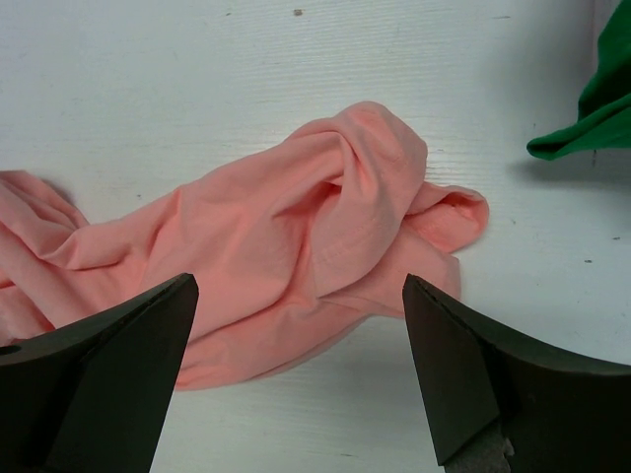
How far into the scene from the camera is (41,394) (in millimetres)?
66

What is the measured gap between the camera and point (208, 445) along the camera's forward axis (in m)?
0.292

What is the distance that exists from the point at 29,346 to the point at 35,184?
27.7cm

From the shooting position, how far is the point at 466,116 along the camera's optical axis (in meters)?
0.262

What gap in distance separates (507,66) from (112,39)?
1.005 feet

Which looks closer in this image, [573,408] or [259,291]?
[573,408]

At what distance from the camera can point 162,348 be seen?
0.384ft

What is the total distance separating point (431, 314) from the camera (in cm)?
11.8

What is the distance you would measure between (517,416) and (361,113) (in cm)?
16.6

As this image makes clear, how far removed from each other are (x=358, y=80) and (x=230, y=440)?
0.928ft

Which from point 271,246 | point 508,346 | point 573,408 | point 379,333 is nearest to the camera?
point 573,408

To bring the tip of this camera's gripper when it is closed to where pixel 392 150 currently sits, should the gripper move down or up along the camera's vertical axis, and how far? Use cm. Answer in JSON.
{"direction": "up", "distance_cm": 6.4}

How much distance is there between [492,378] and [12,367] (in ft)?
0.281

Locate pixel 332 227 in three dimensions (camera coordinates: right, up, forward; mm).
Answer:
(9, 8, 205)

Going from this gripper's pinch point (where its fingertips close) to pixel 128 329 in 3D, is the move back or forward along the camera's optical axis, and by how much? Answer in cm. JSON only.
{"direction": "back", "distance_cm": 5.4}

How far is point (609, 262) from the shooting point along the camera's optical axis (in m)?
0.244

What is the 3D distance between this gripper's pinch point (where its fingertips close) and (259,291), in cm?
11.5

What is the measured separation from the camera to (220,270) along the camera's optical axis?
27.5 cm

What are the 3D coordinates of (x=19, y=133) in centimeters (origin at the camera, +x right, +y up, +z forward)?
(-25.7, 9.4, 33.0)

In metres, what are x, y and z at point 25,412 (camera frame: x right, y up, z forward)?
(-0.048, -0.028, 0.062)

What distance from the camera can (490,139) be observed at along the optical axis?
0.259 m

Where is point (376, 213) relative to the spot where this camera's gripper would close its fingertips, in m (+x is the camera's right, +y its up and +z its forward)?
(0.037, 0.031, 0.045)

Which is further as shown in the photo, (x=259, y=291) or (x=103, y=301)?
(x=103, y=301)

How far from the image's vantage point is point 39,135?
32.6 centimetres

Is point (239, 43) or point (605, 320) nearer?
point (605, 320)

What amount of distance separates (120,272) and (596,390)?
0.319 meters

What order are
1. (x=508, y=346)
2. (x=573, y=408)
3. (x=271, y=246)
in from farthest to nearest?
(x=271, y=246), (x=508, y=346), (x=573, y=408)
